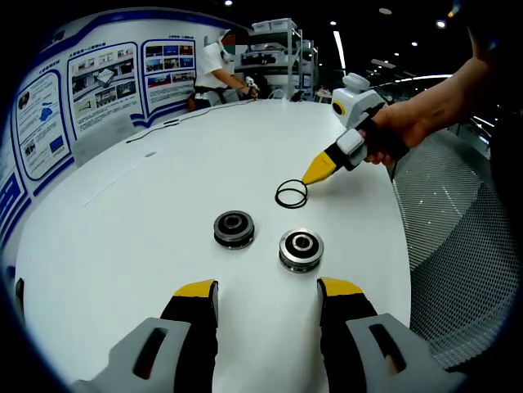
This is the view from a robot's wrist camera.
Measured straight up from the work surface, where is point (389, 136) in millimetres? 99
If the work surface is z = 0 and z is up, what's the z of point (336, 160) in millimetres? 59
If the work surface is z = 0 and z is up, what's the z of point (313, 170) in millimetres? 43
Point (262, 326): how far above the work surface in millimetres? 0
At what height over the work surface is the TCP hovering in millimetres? 28
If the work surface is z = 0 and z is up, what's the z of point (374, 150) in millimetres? 74
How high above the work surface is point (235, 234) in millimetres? 18
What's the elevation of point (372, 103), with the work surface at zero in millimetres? 139
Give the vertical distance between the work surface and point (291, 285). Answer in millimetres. 0
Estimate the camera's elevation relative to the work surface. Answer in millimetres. 145
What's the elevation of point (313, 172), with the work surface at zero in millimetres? 41
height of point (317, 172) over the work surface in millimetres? 42
